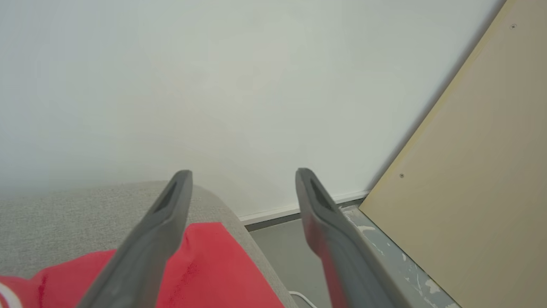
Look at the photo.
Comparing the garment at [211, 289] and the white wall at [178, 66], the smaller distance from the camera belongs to the garment.
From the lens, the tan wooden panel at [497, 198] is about 0.688 m away.
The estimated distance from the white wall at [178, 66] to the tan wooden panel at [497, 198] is 0.815 m.
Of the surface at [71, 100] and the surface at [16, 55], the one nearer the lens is the surface at [16, 55].
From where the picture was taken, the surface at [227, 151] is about 0.492 m away.
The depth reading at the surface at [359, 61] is 0.549 m.
